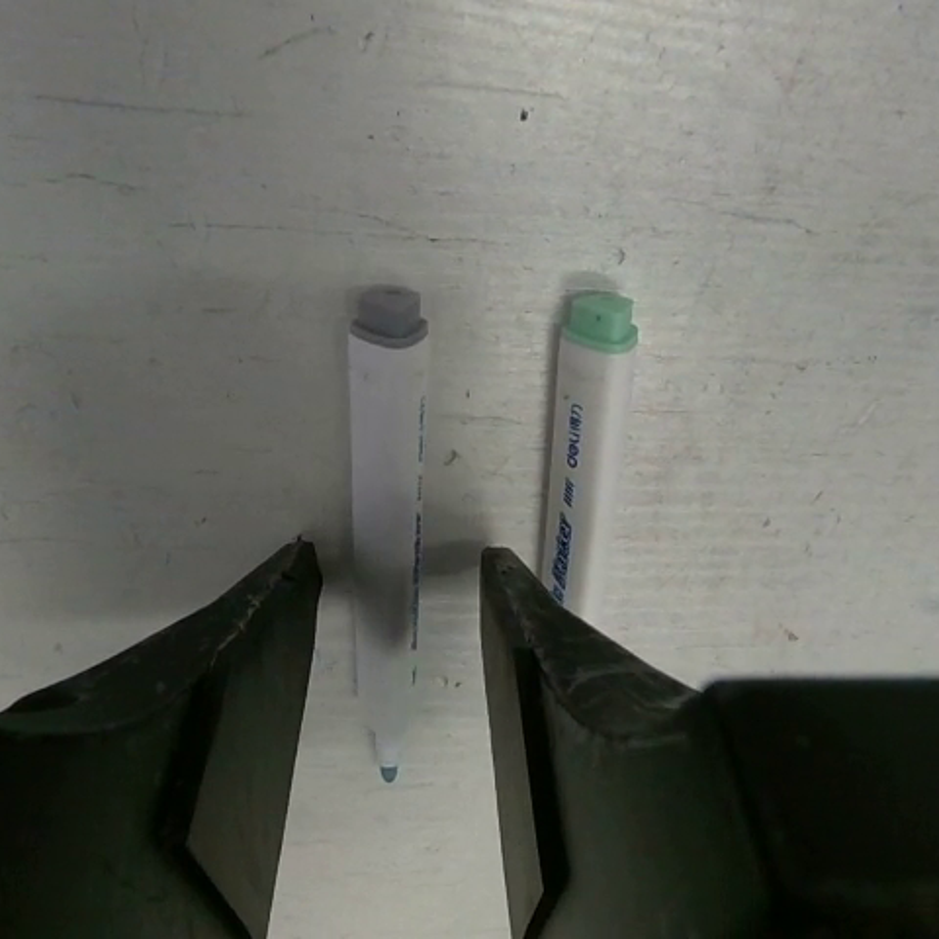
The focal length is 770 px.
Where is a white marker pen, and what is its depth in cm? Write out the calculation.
Position in the image: (601, 333)
Edge pixels: (553, 452), (621, 459)
Size in pixels = √((621 − 553)² + (459 − 452)²) = 68 px
Actual size ≈ 1.2 cm
Depth = focal length × actual size ÷ size in pixels = 770 × 1.2 ÷ 68 = 13.6 cm
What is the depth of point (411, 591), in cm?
15.1
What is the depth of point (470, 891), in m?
0.209
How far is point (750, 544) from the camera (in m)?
0.162
